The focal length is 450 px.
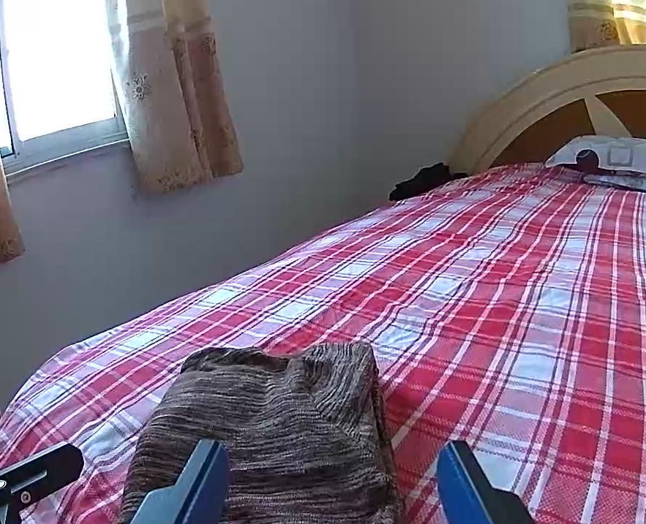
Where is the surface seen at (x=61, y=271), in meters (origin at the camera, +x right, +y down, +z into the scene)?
(-0.785, 0.003, 1.189)

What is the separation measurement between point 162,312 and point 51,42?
1.094 metres

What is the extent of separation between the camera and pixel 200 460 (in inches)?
3.81

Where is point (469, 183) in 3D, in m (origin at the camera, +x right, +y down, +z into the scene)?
(0.485, -0.275, 1.435)

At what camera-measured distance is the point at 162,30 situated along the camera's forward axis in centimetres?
124.1

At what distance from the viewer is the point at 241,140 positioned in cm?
167.8

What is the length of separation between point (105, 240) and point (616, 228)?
1.398 metres

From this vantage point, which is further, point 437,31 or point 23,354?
point 437,31

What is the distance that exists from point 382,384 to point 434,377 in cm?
5.4

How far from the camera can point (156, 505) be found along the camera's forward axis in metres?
0.080

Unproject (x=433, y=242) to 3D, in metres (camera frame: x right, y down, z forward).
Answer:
(0.212, -0.040, 0.849)

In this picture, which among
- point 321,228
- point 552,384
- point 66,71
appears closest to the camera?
point 552,384

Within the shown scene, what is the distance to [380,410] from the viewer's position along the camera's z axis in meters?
0.334

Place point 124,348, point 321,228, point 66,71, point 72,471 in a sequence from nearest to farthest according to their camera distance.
point 72,471
point 124,348
point 66,71
point 321,228

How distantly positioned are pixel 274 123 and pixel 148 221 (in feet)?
2.267

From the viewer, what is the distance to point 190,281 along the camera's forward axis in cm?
156.0

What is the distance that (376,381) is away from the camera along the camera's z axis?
1.167 feet

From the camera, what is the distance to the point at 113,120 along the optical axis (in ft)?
4.379

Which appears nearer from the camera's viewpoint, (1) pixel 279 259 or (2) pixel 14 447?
(2) pixel 14 447

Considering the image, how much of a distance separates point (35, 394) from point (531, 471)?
58.4 centimetres

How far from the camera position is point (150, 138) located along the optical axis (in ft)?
4.290

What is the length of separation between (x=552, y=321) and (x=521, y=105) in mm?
1534

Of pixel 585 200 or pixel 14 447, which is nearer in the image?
pixel 14 447
